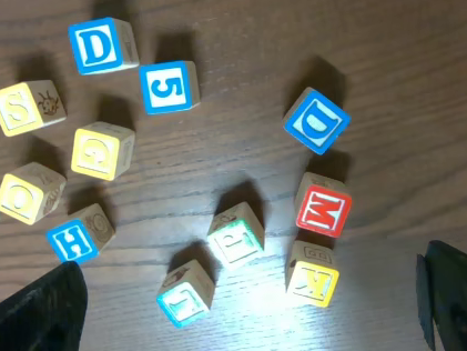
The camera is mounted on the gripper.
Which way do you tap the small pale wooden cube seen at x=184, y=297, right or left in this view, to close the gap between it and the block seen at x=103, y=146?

left

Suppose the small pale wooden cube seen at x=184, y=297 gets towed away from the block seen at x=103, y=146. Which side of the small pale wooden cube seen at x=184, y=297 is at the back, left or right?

left

